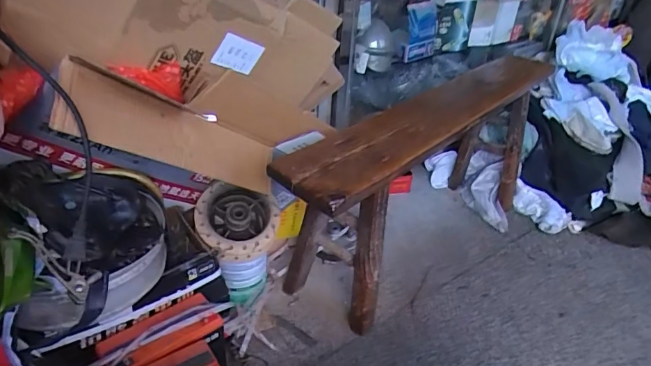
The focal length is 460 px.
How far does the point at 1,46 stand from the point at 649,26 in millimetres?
1893

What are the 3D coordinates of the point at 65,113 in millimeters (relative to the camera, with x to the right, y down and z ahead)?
(-321, -86, 574)

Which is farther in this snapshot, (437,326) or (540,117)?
(540,117)

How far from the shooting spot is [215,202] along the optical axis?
924 mm

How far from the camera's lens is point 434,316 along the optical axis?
3.331ft

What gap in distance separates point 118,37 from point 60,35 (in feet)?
0.433

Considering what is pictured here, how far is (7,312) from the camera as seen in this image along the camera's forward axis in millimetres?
566

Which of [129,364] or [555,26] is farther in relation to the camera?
[555,26]

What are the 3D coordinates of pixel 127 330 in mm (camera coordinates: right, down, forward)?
(-309, 229, 725)

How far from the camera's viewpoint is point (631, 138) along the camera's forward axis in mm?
1337

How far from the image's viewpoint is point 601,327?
1010 millimetres

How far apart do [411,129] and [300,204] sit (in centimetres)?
35.5

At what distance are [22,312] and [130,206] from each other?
0.191 metres

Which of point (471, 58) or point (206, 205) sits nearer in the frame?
point (206, 205)

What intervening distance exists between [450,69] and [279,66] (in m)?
0.875

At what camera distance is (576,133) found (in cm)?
135.9

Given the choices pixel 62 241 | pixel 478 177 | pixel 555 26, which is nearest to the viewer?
pixel 62 241

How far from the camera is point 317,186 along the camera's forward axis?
701mm

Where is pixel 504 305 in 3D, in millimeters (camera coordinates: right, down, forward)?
(402, 276, 1043)

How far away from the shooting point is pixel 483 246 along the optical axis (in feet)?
4.035

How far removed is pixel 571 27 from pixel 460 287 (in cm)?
96.7

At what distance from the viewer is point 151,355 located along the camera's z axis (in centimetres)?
69.0

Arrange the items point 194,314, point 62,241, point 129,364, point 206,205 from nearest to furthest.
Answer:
point 62,241
point 129,364
point 194,314
point 206,205
